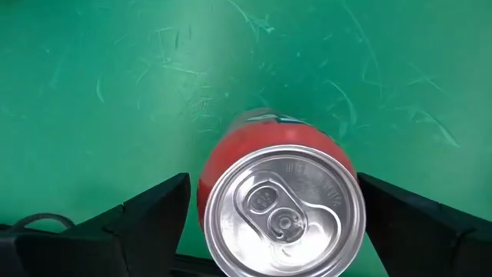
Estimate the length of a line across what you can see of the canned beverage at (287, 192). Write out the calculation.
Actual size ~ 6.3 cm
Endpoints: (197, 192), (360, 193)
Apparent size = sqrt((360 - 197)**2 + (193 - 192)**2) = 163 px
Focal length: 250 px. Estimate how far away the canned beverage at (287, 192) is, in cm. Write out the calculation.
Depth = focal length * actual size / apparent size = 250 * 6.3 / 163 = 9.7 cm
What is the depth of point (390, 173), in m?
0.22
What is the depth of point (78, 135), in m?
0.20
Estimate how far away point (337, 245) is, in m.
0.10
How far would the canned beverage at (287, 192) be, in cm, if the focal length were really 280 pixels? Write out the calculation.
Depth = focal length * actual size / apparent size = 280 * 6.3 / 163 = 10.8 cm
